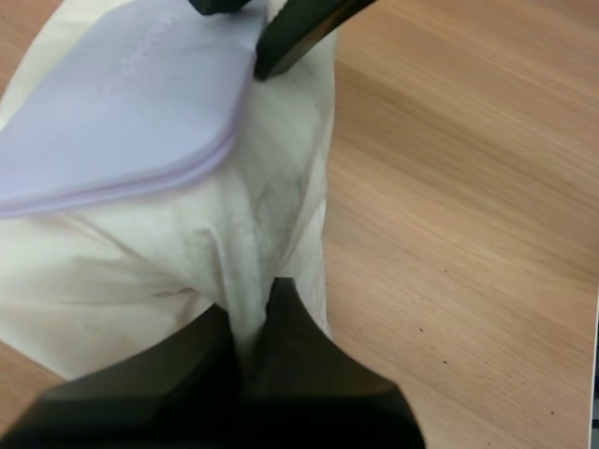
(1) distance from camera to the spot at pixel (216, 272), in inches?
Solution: 4.0
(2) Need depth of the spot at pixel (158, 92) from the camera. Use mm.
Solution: 104
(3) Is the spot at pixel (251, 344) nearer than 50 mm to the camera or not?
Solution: no
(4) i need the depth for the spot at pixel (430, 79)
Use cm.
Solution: 25.6
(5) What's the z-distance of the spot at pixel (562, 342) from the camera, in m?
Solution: 0.181
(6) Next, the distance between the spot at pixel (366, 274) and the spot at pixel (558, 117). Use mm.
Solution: 208
